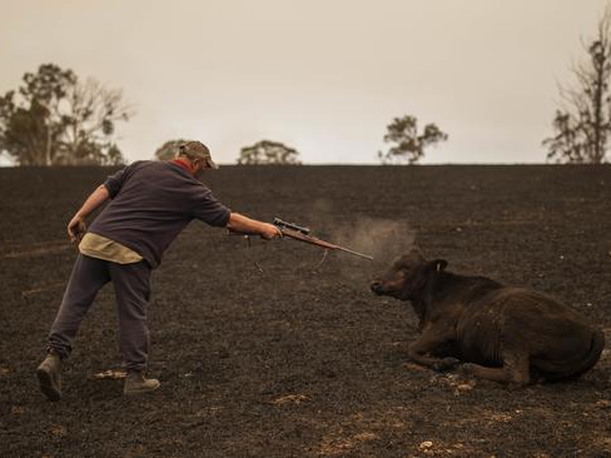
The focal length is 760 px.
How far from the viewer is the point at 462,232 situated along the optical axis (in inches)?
671

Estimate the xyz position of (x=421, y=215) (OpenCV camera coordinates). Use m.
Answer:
(2.93, -0.33, 19.11)

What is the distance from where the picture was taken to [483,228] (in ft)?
57.2

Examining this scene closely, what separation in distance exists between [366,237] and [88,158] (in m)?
44.8

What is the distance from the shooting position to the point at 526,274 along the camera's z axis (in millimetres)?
12966

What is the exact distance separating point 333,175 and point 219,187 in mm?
4311

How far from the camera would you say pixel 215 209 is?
23.4ft

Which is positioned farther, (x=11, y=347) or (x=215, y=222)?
(x=11, y=347)

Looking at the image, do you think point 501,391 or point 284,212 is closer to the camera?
point 501,391

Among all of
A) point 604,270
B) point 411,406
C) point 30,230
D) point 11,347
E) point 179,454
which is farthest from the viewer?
point 30,230

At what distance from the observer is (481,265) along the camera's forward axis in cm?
1388

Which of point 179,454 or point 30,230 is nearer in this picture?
point 179,454

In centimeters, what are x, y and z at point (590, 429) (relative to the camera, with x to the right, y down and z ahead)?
(219, 154, 580)

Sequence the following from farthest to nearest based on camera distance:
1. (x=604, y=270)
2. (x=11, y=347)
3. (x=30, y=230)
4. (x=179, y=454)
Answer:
1. (x=30, y=230)
2. (x=604, y=270)
3. (x=11, y=347)
4. (x=179, y=454)

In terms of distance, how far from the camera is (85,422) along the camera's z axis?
640cm

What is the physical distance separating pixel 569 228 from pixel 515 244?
6.70 ft

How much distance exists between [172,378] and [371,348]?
2.41 m

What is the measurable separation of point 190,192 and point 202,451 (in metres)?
2.48

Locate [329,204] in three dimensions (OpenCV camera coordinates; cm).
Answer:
(68, -68, 2101)

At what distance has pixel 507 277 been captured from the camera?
12905 millimetres

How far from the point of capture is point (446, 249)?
50.7ft

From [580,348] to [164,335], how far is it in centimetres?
528

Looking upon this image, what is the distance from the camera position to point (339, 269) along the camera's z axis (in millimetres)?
14302
